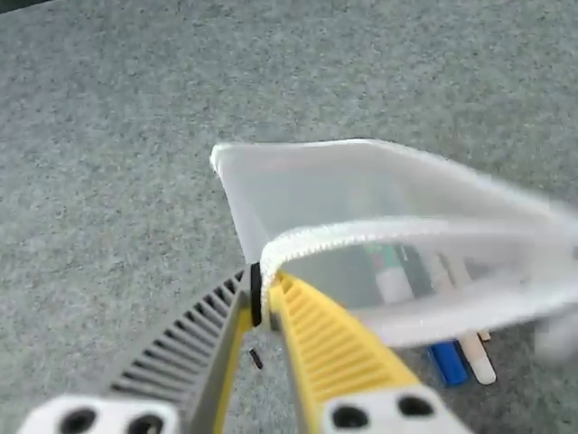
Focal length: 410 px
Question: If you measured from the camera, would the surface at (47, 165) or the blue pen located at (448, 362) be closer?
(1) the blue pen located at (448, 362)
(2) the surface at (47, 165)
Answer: (1) the blue pen located at (448, 362)

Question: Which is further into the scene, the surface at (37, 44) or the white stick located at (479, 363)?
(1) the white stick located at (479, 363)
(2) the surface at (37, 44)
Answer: (2) the surface at (37, 44)

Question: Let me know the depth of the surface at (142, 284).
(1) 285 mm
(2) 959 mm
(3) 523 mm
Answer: (1) 285 mm

